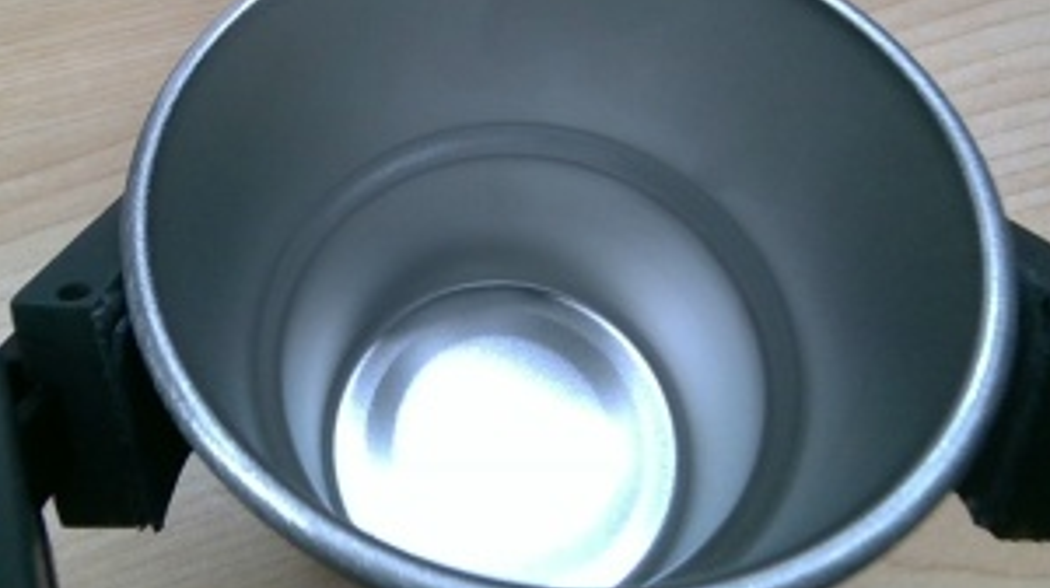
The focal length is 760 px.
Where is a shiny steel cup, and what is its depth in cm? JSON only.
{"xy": [572, 288], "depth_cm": 13.1}
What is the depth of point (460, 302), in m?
0.133
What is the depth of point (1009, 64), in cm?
18.4
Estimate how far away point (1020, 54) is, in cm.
18.5
